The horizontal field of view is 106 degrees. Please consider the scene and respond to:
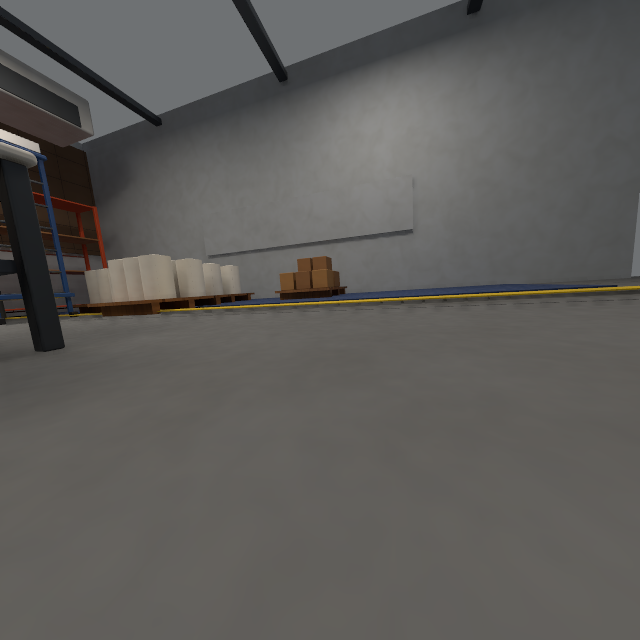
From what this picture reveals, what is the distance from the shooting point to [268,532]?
184 millimetres

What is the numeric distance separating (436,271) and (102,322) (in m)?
5.097

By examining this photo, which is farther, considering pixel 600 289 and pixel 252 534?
pixel 600 289

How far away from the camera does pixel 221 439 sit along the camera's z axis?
1.004 feet

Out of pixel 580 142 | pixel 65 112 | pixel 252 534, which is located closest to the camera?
pixel 252 534

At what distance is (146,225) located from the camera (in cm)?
674.7

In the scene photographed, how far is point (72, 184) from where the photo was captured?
6.703 meters

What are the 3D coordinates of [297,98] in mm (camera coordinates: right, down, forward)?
(-472, -4646, 5059)

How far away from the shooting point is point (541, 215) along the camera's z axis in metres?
4.151

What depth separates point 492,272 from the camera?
4.483 metres

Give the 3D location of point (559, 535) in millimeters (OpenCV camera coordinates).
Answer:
(167, 150, 168)

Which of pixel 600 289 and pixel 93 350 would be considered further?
pixel 600 289

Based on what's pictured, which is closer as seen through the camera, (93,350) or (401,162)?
(93,350)

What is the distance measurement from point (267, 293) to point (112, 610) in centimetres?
596.4

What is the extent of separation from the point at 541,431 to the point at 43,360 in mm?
1323

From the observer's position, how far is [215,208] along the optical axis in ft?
19.748

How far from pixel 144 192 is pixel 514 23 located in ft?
27.866

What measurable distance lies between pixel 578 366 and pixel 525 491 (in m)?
0.414

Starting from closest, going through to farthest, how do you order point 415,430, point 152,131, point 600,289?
point 415,430, point 600,289, point 152,131

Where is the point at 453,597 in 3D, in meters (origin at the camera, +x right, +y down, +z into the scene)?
(0.077, 0.160, 0.139)

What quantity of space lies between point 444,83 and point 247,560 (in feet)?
21.039

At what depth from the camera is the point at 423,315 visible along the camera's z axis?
1.279m

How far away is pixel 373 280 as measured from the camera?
16.861 feet
